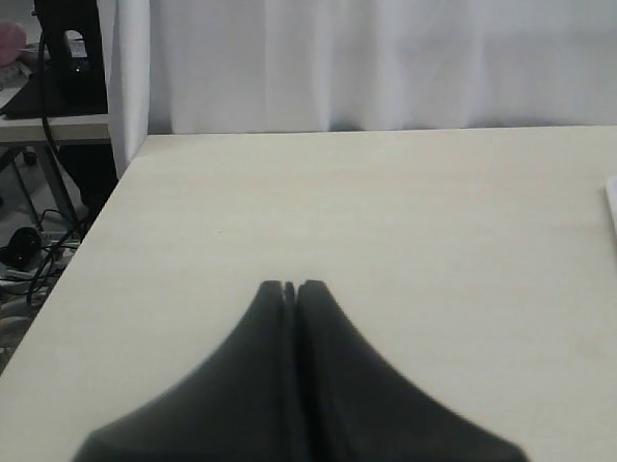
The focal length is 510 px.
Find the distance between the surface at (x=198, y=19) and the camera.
About 60.0 centimetres.
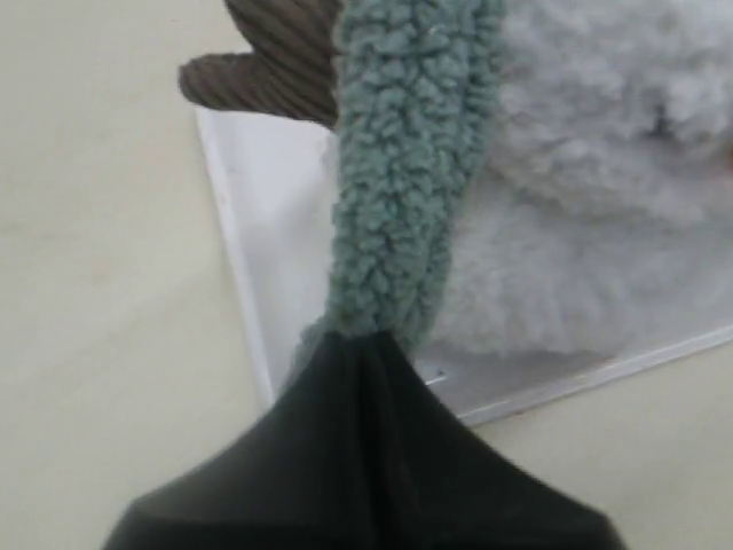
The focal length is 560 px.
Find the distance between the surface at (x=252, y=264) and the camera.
About 25.4 centimetres.
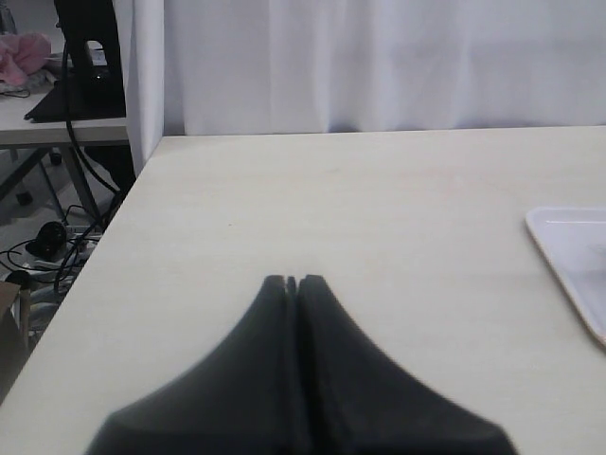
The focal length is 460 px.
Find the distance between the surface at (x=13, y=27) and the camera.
About 113.9 centimetres.
